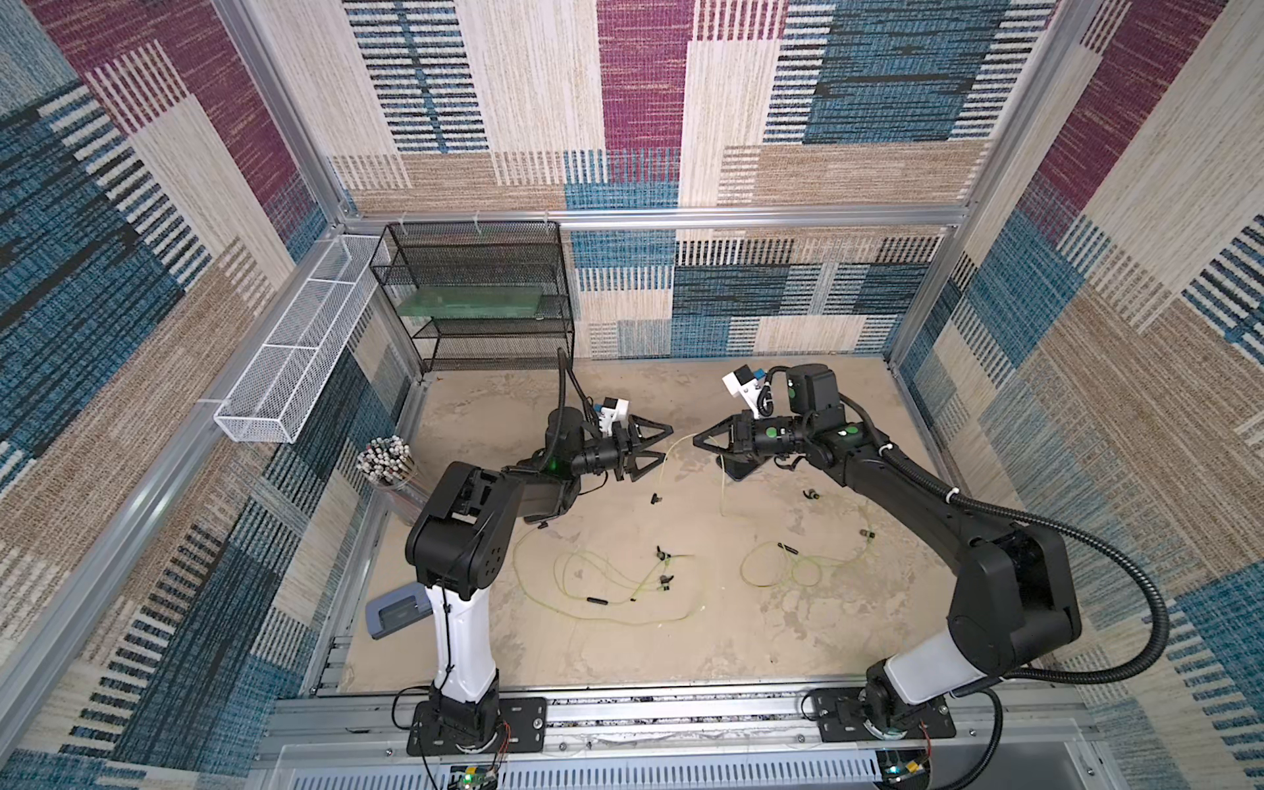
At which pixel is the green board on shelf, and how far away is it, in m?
(434, 301), 0.996 m
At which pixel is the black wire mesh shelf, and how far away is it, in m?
(489, 291), 1.091 m
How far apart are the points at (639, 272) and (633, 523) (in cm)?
53.3
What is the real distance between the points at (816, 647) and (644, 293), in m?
0.776
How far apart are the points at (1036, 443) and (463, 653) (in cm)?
94.2
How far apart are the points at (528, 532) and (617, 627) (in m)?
0.246
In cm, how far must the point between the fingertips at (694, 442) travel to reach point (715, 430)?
4.2
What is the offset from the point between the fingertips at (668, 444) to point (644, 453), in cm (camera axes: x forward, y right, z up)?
3.3, -4.2, -1.8
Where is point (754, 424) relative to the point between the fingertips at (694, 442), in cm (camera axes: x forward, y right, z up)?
-5.3, 8.4, 3.0
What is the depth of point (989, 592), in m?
0.441
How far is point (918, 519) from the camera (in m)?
0.534
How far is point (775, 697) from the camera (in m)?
0.787
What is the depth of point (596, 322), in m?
1.186
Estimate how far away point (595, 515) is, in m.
0.971
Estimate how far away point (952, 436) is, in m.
1.065
